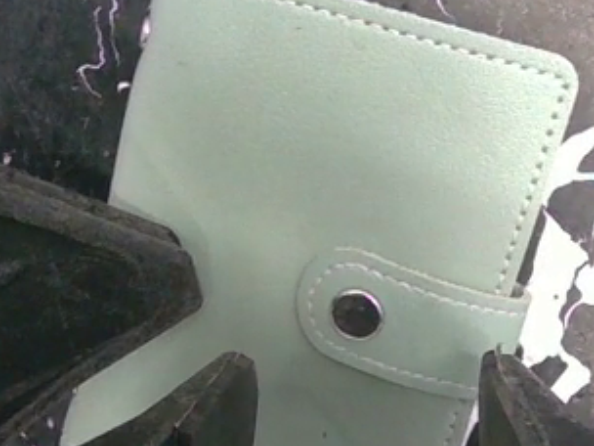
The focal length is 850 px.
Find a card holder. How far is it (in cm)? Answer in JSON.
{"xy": [344, 128], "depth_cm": 15.0}
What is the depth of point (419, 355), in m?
0.157
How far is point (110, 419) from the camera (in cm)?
17.0
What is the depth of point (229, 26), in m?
0.151
